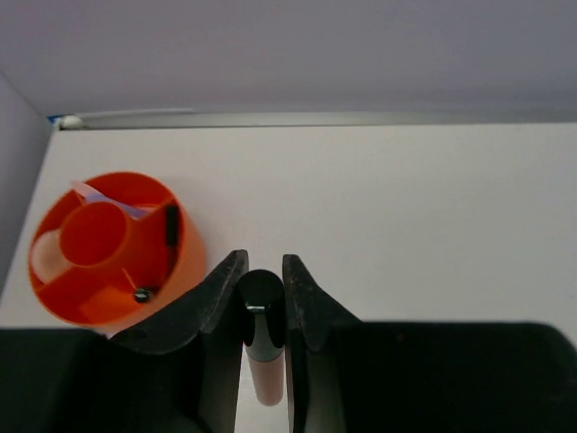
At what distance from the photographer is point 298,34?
1.384ft

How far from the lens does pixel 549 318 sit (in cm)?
39.9

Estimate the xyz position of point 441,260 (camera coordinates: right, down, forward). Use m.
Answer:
(0.164, 0.048, 0.430)

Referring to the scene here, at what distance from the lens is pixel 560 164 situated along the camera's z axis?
46.9cm

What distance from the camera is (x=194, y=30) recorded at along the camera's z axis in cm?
42.4

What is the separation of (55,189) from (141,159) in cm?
11.4

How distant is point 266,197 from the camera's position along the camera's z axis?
0.475 meters

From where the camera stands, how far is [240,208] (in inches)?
18.54

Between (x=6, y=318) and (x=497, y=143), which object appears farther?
(x=497, y=143)

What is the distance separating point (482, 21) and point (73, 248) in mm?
448

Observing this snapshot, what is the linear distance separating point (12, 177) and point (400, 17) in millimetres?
508

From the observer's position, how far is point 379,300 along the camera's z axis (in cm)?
41.7

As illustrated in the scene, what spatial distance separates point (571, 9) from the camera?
38.0cm

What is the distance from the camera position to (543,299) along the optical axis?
406mm

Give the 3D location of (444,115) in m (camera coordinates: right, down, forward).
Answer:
(0.199, -0.128, 0.509)

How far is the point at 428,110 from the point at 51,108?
0.518m

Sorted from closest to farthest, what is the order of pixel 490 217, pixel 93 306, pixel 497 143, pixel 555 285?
1. pixel 93 306
2. pixel 555 285
3. pixel 490 217
4. pixel 497 143

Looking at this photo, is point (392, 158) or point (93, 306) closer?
point (93, 306)

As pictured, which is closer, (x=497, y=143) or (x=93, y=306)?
(x=93, y=306)

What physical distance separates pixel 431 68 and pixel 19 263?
0.531 meters

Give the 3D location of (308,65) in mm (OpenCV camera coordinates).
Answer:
(24, -176, 464)

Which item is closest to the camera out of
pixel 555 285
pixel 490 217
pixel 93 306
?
pixel 93 306

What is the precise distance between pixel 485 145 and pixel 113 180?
0.428 m
